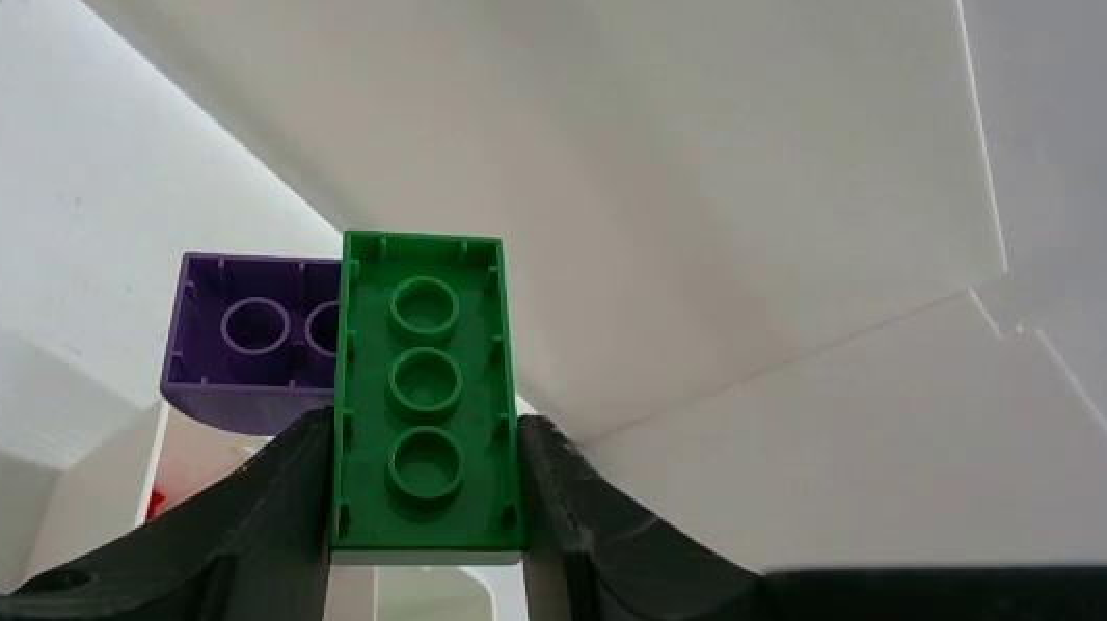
Q: Does the width of the green lego at (x=422, y=403) exceed 8cm? Yes or no?
A: No.
Q: Tell me how far into the scene the green lego at (x=422, y=403) sits, measured from the camera. Use centimetres.
A: ~14.4cm.
Q: What's the camera's distance to the purple lego at (x=248, y=362), in centimetres?
A: ~15.9cm.
Q: I need the actual distance from the purple lego at (x=248, y=362) to the green lego at (x=422, y=403), not the on-screen one. Use centimetres.
A: ~3.9cm.
